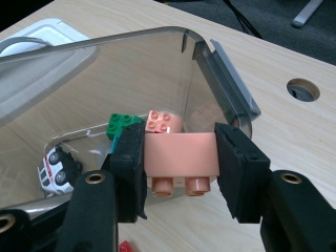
Q1. Is it the case that pixel (207, 67) lies farther from the camera than the pink brick at (179, 155)?
A1. yes

Q2. Is it the case that pixel (230, 54) lies farther from the camera than pixel (229, 171)?
A2. yes

Q3. Is it the case that pixel (75, 16) lies farther from the camera than pixel (274, 174)?
A3. yes

Q4. Is it the case that pixel (104, 34) lies farther from the camera than pixel (252, 186)?
A4. yes

Q5. Between pixel (75, 16) and the pink brick at (179, 155), what's the distance, in centimeters?
A5. 48.8

